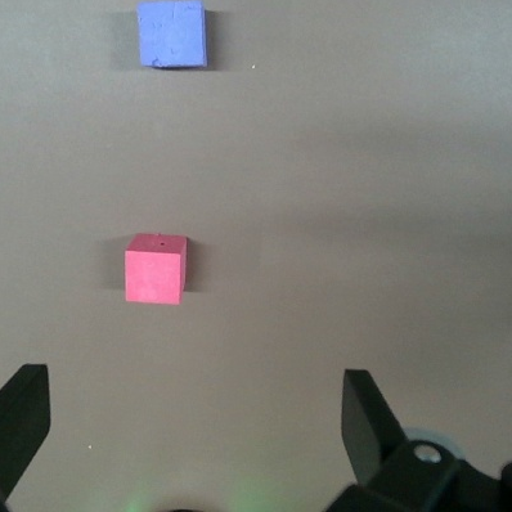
Quick check: fingertips to the purple-blue cube seen at column 171, row 32, along the approach axis, how far?
[A] 33.0 cm
[B] 55.3 cm
[A]
Quick check: fingertips to the pinkish-red cube seen at column 155, row 269, along the approach axis, how far?
[A] 111.0 cm
[B] 64.1 cm
[C] 37.0 cm
[C]
Side of the purple-blue cube seen at column 171, row 32 with respect to the end effector: left or right?
[A] right
[B] left
[B]
Camera view: the pinkish-red cube seen at column 155, row 269 left or right of the gripper?
[A] right
[B] left
[B]
Teleop check: in the wrist view, should I jog up or down to line up with the purple-blue cube seen at column 171, row 32, and how far?
[A] down: 20.2 cm
[B] up: 20.2 cm
[B]
